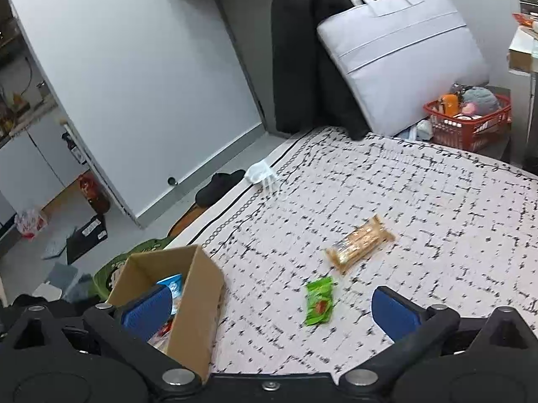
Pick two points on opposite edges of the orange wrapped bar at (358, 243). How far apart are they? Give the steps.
Actual size ≈ 4.2 cm
Edge pixels: (351, 232), (367, 256)
Apparent size = √((367 − 351)² + (256 − 232)²) = 29 px
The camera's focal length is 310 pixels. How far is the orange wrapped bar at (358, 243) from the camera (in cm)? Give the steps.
Distance = focal length × actual size ÷ apparent size = 310 × 4.2 ÷ 29 = 44.9 cm
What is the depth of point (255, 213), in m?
0.59
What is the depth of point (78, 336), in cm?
7.4
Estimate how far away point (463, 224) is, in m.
0.40
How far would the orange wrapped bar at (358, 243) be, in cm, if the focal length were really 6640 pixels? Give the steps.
Distance = focal length × actual size ÷ apparent size = 6640 × 4.2 ÷ 29 = 961.7 cm
